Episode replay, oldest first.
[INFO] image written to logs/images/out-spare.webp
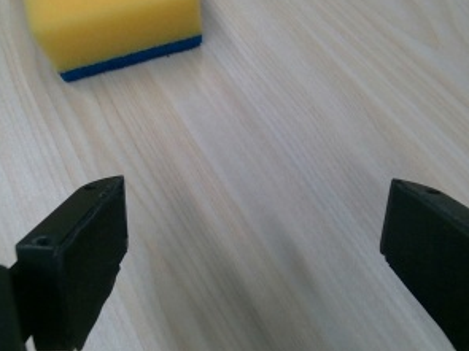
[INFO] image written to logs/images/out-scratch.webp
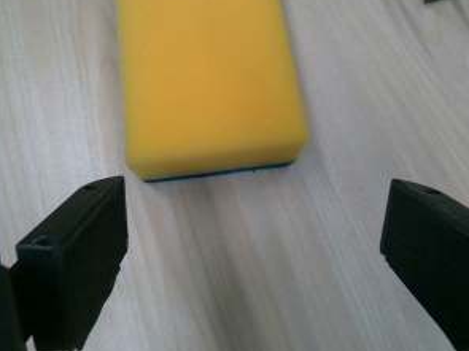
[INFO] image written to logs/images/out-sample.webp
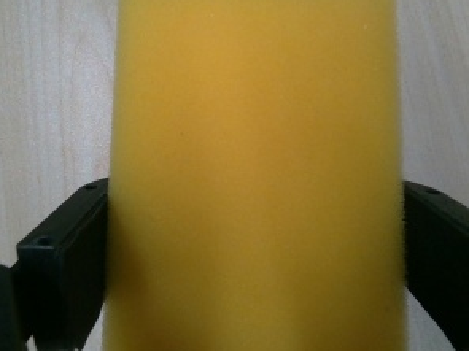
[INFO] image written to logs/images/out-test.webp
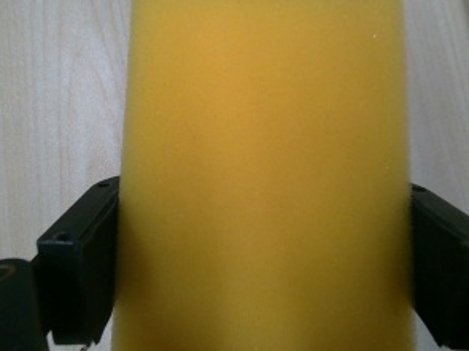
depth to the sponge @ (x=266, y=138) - 69 millimetres
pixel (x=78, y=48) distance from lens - 133 millimetres
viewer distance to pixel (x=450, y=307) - 63 millimetres
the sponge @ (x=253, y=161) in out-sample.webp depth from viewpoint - 69 millimetres
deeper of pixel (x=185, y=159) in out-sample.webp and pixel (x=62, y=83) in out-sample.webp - pixel (x=62, y=83) in out-sample.webp
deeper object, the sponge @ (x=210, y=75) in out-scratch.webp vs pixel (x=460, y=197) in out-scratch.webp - pixel (x=460, y=197) in out-scratch.webp
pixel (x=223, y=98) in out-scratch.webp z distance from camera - 132 millimetres
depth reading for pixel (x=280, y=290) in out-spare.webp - 135 millimetres
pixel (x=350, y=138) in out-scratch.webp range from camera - 167 millimetres
